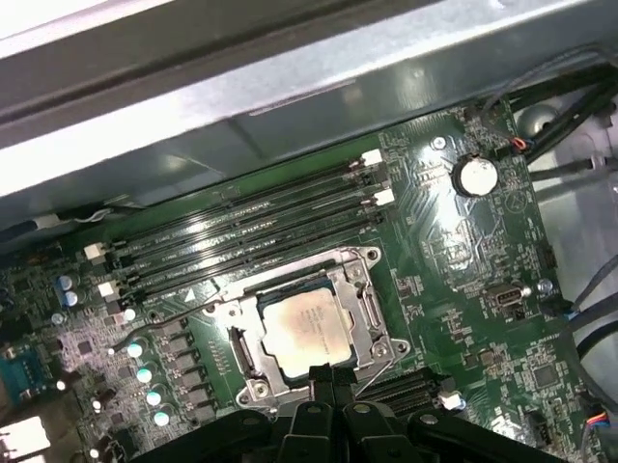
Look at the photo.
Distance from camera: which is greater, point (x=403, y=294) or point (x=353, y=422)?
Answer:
Point (x=403, y=294).
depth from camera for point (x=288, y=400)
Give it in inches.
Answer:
Approx. 8.4 in.
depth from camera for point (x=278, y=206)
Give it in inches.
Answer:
Approx. 8.2 in.
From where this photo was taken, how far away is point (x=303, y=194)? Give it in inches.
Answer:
Approx. 8.2 in.
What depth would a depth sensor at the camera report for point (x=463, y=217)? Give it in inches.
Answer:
Approx. 8.4 in.
